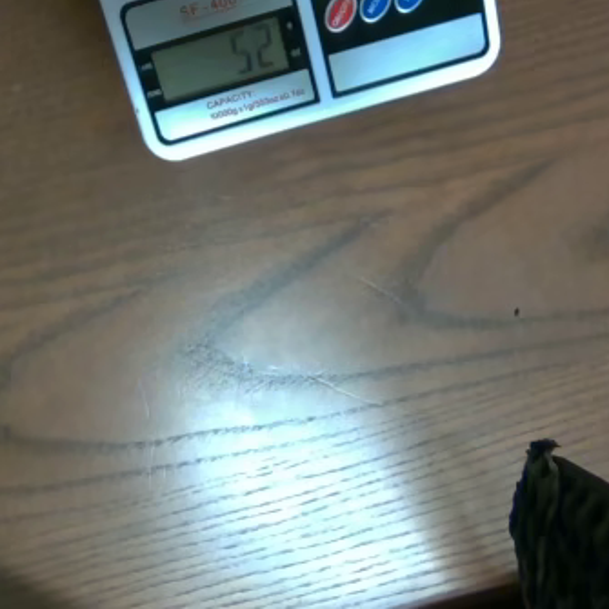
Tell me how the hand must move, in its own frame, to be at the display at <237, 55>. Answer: 4 mm to the left; 50 mm up; 179 mm forward
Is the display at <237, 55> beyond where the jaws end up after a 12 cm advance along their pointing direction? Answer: yes
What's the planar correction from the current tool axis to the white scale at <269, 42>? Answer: 9 mm to the right; 55 mm up
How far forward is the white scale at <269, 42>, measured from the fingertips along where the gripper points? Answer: around 181 mm
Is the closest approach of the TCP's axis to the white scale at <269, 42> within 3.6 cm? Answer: no
